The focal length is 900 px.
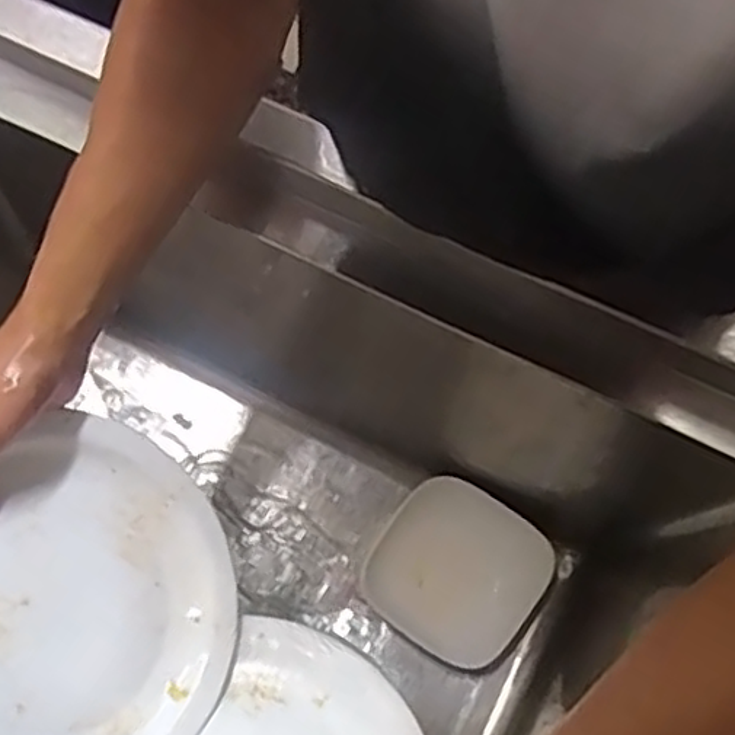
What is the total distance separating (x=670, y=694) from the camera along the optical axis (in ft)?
1.26

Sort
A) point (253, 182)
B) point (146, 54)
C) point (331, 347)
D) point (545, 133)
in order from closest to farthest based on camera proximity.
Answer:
point (545, 133) < point (146, 54) < point (253, 182) < point (331, 347)

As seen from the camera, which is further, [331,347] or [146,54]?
[331,347]

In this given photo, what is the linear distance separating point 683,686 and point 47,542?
0.35 m

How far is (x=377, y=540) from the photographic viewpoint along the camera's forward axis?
2.843 ft

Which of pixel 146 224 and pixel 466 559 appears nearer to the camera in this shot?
pixel 146 224

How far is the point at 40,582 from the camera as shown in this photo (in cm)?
50.4

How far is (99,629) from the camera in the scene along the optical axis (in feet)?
1.70

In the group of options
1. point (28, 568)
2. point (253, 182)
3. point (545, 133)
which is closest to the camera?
point (545, 133)

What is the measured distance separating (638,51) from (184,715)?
17.26 inches

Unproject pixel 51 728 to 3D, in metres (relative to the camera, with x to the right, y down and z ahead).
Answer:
(-0.180, 0.207, 0.484)

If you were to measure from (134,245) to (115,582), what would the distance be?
20.5 centimetres

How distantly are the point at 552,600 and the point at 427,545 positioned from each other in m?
0.13

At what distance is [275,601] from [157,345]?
283 millimetres

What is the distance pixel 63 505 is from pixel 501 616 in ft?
1.51

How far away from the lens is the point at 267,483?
0.90 meters

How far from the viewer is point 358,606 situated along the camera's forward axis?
867 mm

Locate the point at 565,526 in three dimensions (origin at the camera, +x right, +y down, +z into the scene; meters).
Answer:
(0.187, 0.153, 0.880)

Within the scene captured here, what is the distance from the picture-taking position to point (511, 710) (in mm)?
838

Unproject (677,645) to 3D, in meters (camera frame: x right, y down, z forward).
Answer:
(0.129, 0.118, 0.390)

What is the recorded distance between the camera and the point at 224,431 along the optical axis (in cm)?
92.8

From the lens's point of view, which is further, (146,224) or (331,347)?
(331,347)

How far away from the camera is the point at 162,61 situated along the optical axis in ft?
1.49
